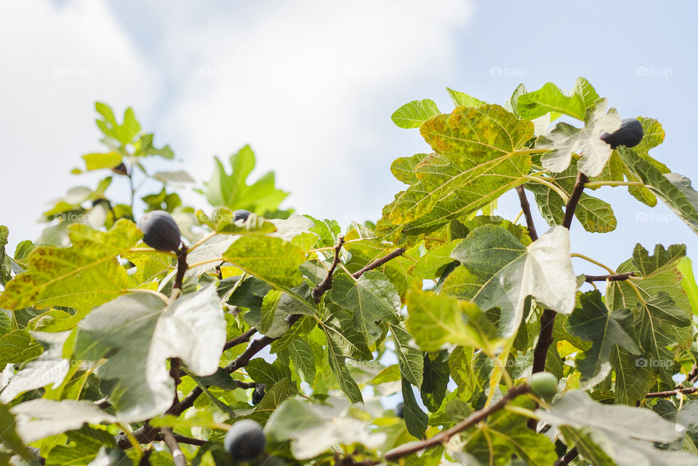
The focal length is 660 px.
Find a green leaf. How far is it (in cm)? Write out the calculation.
Location: (150, 346)
Opposite edges: (97, 372), (222, 315)
Span in pixels = √((222 - 97)² + (372 - 315)²) = 137 px
True span ≈ 11.8 cm
Distance from the camera = focal length · true span / span in pixels = 660 · 11.8 / 137 = 56.8 cm
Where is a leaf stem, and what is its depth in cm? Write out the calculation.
Location: (612, 183)
Opposite edges: (584, 184), (643, 183)
Span in pixels = √((643 - 584)² + (184 - 183)²) = 59 px
True span ≈ 6.6 cm
Distance from the camera = focal length · true span / span in pixels = 660 · 6.6 / 59 = 73.8 cm
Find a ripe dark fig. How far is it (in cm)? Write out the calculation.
Location: (160, 231)
Opposite edges: (143, 215), (178, 247)
Span in pixels = √((178 - 143)² + (247 - 215)²) = 47 px
True span ≈ 4.5 cm
Distance from the camera = focal length · true span / span in pixels = 660 · 4.5 / 47 = 63.2 cm
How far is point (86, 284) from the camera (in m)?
0.643
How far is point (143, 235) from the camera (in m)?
0.619
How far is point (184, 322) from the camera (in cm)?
57.7
